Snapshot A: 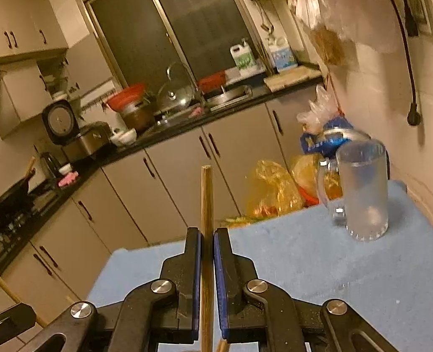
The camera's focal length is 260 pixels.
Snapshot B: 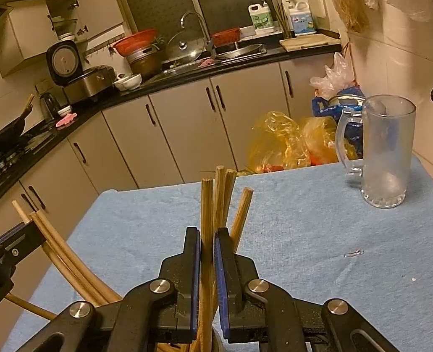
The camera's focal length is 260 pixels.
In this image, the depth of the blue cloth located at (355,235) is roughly 1.0 feet.
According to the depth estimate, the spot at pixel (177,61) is 5.6 feet from the camera.
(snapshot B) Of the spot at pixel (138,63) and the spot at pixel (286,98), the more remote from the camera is the spot at pixel (138,63).
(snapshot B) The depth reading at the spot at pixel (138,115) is 4.7 feet.
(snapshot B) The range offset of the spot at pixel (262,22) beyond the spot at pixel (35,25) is 1.3 feet.
